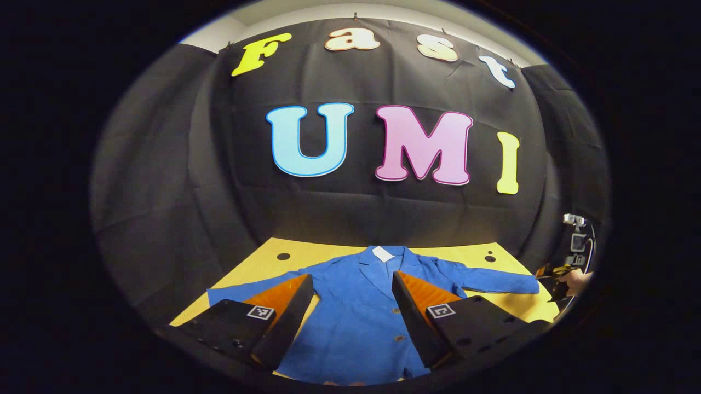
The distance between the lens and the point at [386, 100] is 0.482 m.
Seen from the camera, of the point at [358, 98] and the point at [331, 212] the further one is the point at [331, 212].
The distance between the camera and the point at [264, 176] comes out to 0.622 m.
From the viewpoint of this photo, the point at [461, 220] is 0.610 m away.
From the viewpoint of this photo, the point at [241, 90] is 0.479 m away.
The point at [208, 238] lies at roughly 0.639 m from the camera.
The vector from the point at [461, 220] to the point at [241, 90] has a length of 1.109 m.
